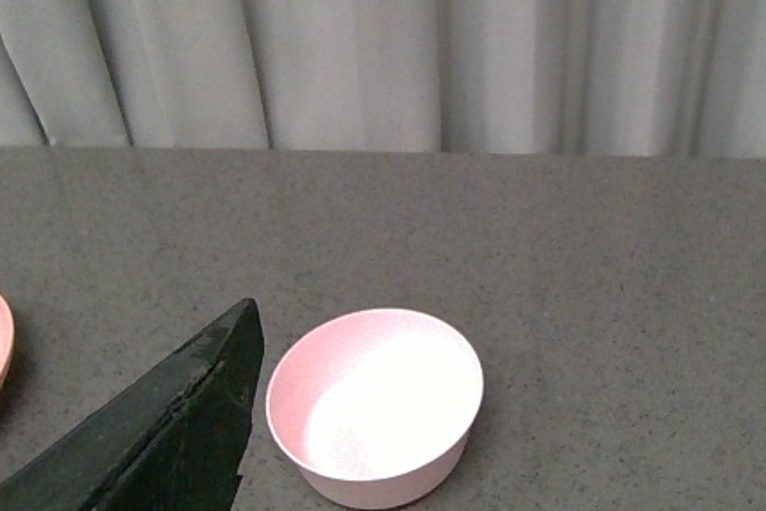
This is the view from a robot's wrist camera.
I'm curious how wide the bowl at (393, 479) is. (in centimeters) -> About 12.1 centimeters, judging by the image.
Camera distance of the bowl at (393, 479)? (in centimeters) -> Close to 35.7 centimeters.
